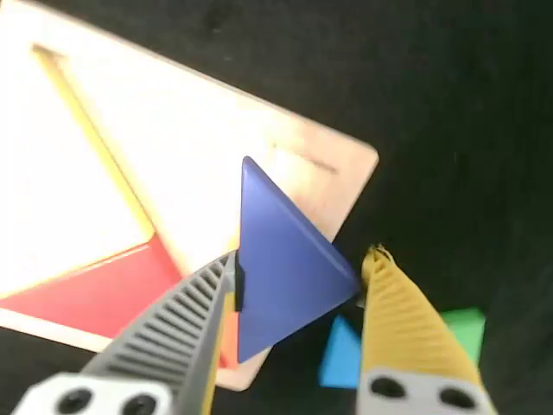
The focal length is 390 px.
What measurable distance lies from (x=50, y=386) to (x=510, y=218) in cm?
15.2

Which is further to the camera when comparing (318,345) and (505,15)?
(318,345)

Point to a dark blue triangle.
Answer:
(285, 269)

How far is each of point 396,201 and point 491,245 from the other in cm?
4.3

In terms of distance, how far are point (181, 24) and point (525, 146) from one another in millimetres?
121

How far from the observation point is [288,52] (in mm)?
122

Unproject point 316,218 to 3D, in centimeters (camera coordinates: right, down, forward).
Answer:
(1.8, 0.6, 14.2)

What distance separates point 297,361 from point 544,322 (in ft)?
0.347

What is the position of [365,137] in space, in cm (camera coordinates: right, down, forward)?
(3.3, -2.2, 13.3)

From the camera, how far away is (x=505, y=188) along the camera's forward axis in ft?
0.465

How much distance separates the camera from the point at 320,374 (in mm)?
177

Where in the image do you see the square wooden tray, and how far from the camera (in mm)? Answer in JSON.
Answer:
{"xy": [325, 155], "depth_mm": 130}

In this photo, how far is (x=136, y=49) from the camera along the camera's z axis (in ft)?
0.388

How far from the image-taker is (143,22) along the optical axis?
4.67 inches

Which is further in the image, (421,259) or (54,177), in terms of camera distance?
(421,259)

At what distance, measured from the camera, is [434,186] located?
14.0cm

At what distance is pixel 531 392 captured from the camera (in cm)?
18.3

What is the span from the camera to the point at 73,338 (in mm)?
157

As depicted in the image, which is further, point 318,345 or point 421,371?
point 318,345
